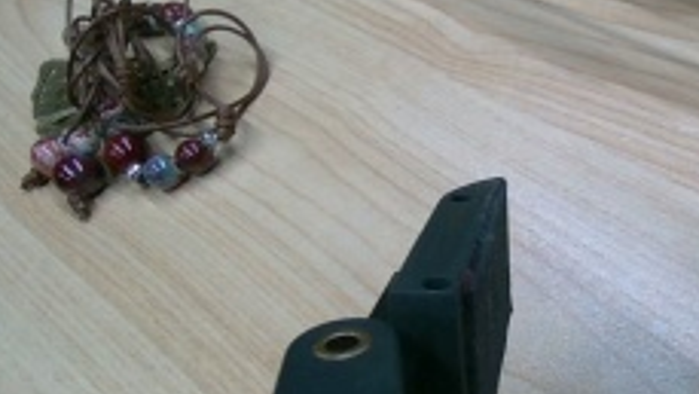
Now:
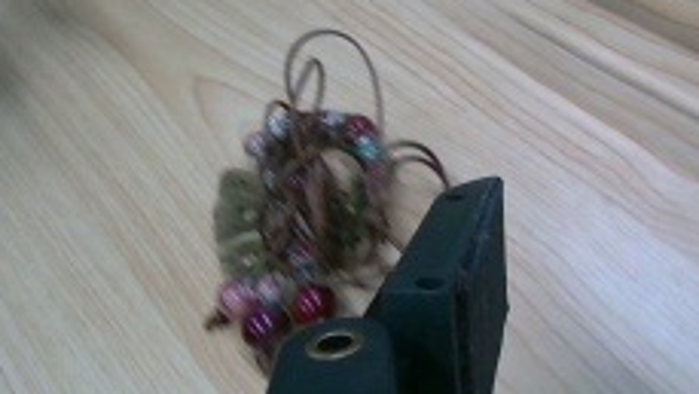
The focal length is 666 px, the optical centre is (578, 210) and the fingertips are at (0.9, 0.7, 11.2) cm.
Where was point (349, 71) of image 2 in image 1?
out of view
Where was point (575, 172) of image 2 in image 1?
[381, 36]
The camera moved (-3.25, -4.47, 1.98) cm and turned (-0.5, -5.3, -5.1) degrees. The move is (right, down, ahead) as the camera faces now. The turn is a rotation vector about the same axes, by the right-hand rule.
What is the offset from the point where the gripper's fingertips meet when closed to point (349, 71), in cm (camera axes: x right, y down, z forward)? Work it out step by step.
Same point in image 1: out of view, so can't triangulate
Estimated depth ~ 20.3 cm
Right of the camera = (x - centre x) * depth / focal length = (349 - 578) * 20.3 / 666 = -7.0 cm
Down from the camera = (y - centre y) * depth / focal length = (71 - 210) * 20.3 / 666 = -4.2 cm
From the fingertips = (right, down, depth) - fingertips = (-7.0, -4.2, 20.3) - (0.9, 0.7, 11.2) = (-7.9, -4.9, 9.1) cm
Would closing now pinch that exact spot? no
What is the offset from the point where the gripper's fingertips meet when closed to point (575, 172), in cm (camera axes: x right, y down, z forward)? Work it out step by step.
Same point in image 1: (381, 36)
Lens distortion: small
Without the rotation = (381, 36) rotated by (0.5, 5.3, 5.1) degrees = (462, 20)
Shift in y = 20 - 172 = -152 px
Pixels from centre = 20 - 210 = -190 px
Depth = (focal length * move down - pixels from centre * move ahead) / shift = (666 * (-4.47) - (-190) * 1.98) / (-152) = (-2977.02 - (-376.2)) / (-152) = -2600.82 / (-152) = 17.1 cm
Right of the camera = (x - centre x) * depth / focal length = (575 - 578) * 17.1 / 666 = -0.1 cm
Down from the camera = (y - centre y) * depth / focal length = (172 - 210) * 17.1 / 666 = -1.0 cm
From the fingertips = (right, down, depth) - fingertips = (-0.1, -1.0, 17.1) - (0.9, 0.7, 11.2) = (-1.0, -1.7, 5.9) cm
Would closing now pinch that exact spot? no
